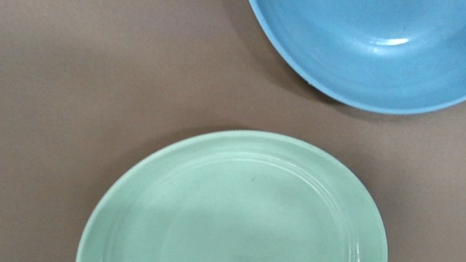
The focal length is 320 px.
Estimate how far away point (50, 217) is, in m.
0.206
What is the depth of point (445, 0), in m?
0.192
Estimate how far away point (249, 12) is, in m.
0.184
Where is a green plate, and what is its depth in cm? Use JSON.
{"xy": [261, 205], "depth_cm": 21.4}
